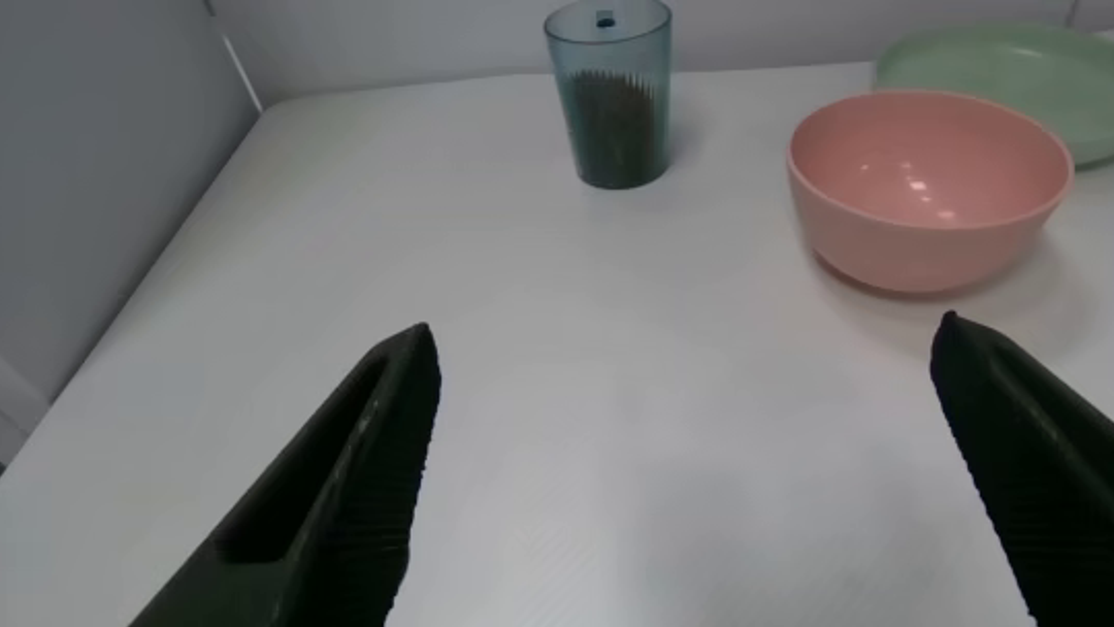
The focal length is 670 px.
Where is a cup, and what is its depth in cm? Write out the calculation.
Position in the image: (611, 93)
Edges: (560, 94), (669, 94)
Size in pixels = 669 - 560 = 109 px
Real size ≈ 7.4 cm
Distance from the camera = focal length · real size / size in pixels = 670 · 7.4 / 109 = 45.5 cm
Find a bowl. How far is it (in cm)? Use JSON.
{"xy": [929, 186], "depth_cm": 42.7}
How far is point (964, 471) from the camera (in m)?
0.307
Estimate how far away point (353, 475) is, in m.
0.085
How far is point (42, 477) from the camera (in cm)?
34.7
